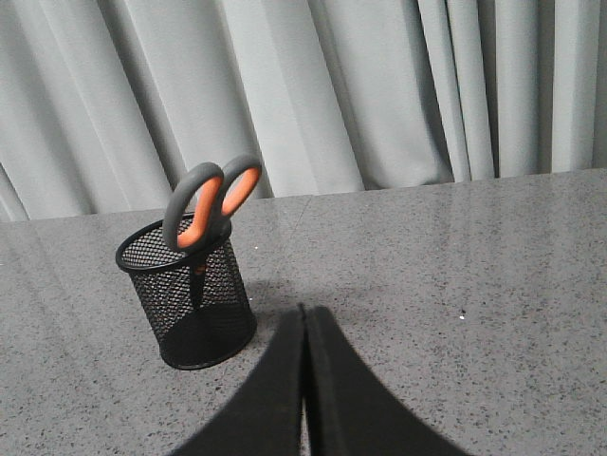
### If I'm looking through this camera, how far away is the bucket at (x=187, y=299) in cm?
33.0 centimeters

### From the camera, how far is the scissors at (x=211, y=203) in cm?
29.7 centimeters

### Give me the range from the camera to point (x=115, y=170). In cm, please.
68.6 centimeters

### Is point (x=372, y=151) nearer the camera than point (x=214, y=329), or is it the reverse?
Point (x=214, y=329)

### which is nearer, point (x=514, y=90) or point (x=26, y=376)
Point (x=26, y=376)

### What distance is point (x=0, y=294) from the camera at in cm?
54.9 centimeters

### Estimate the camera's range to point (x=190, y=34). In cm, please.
58.9 centimeters

